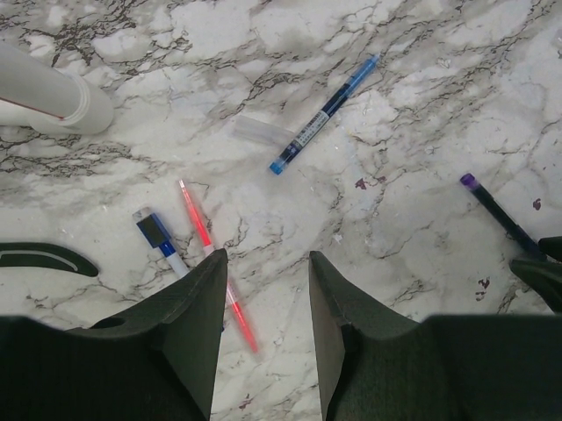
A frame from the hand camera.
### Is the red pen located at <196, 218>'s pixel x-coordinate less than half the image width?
yes

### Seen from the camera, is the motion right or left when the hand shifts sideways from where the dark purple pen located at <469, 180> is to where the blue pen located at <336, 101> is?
left

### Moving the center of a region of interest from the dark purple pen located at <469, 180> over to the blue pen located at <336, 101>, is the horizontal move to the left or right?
left

